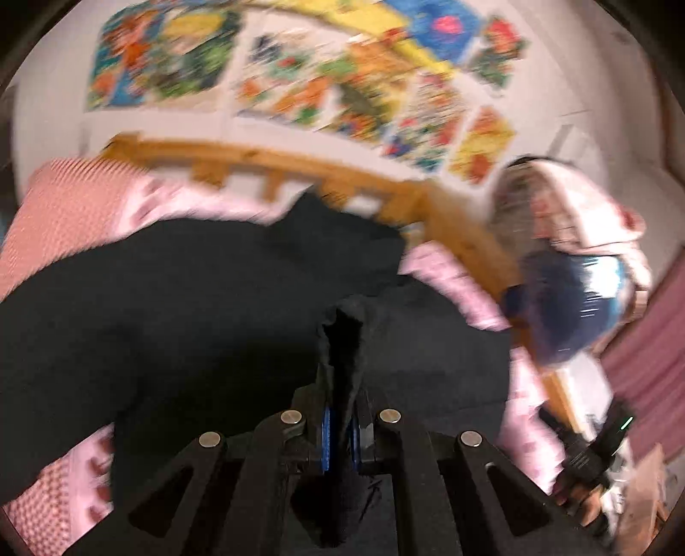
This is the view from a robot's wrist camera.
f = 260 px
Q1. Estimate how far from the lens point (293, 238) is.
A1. Approx. 350 millimeters

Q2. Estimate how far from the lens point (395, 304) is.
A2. Approx. 373 millimeters

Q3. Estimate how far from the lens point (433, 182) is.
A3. Approx. 916 millimeters

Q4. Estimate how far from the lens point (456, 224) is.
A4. Approx. 791 millimeters

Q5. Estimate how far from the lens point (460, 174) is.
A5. Approx. 983 millimeters

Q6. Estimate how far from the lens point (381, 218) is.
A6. Approx. 1018 millimeters

